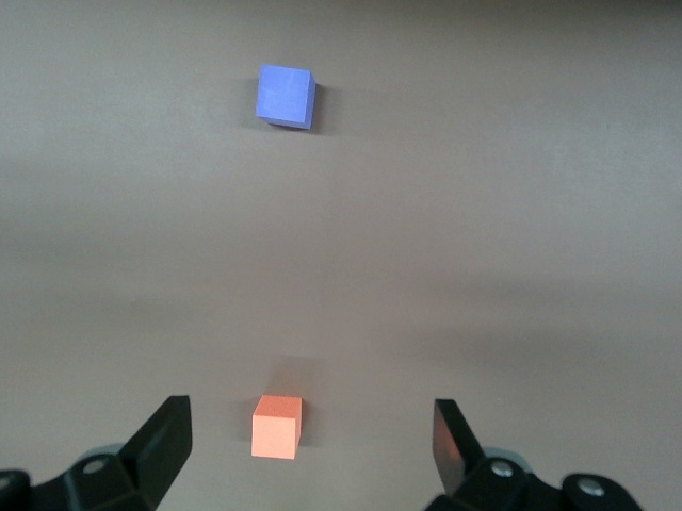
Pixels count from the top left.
From the end effector fingertips to the purple block at 285,96 it is 41.6 centimeters.
From the end effector fingertips to the orange block at 278,425 it is 44.8 centimeters.
